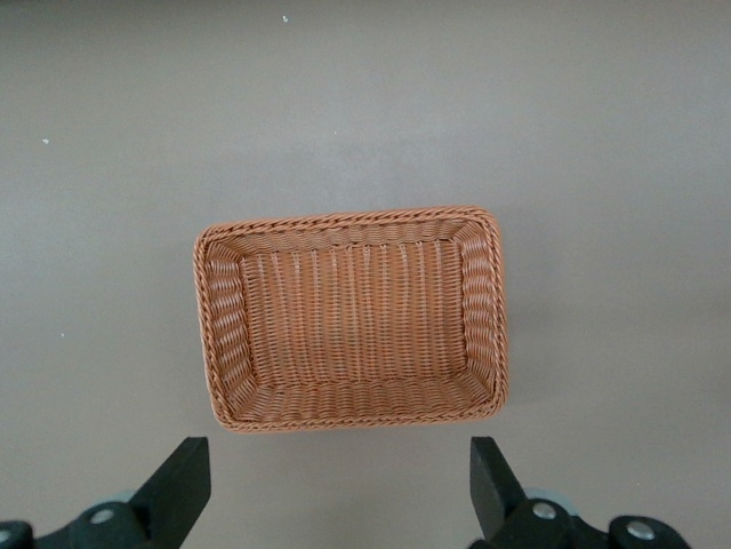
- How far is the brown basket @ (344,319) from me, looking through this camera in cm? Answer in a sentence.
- In this image, the depth of the brown basket is roughly 55.4 centimeters.
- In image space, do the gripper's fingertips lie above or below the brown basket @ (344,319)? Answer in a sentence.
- In the image, the gripper's fingertips are below the brown basket @ (344,319).
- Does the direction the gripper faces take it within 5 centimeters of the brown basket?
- Yep.
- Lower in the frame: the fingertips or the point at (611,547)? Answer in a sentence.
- In the frame, the point at (611,547) appears lower than the fingertips.
